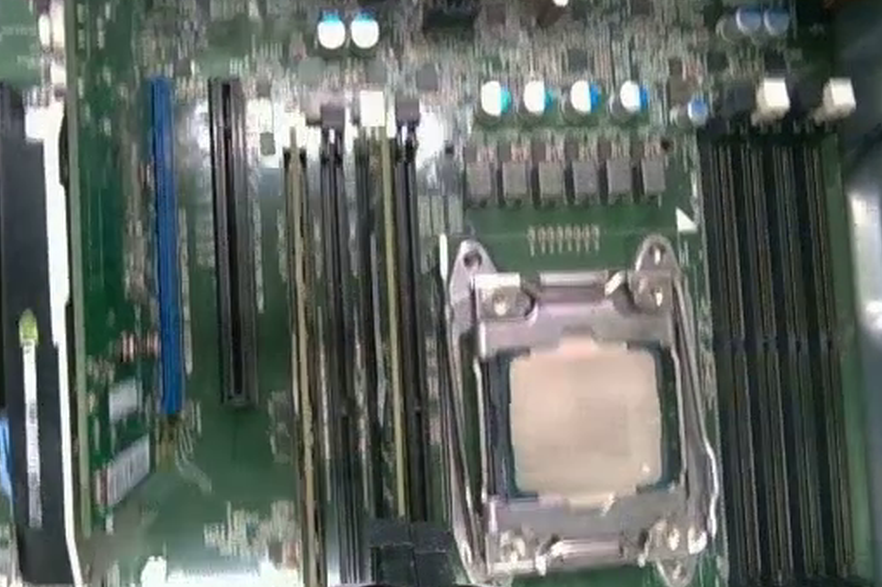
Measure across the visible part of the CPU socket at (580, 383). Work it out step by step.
Actual span ~ 8.4 cm
Endpoints: (578, 272), (584, 566)
Apparent span = sqrt((584 - 578)**2 + (566 - 272)**2) = 294 px
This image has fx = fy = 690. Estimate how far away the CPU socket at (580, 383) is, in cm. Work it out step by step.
Depth = focal length * actual span / apparent span = 690 * 8.4 / 294 = 19.7 cm
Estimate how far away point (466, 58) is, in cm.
20.1
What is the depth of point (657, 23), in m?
0.207
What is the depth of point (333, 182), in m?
0.194
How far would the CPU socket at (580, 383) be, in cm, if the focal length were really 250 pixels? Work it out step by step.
Depth = focal length * actual span / apparent span = 250 * 8.4 / 294 = 7.1 cm
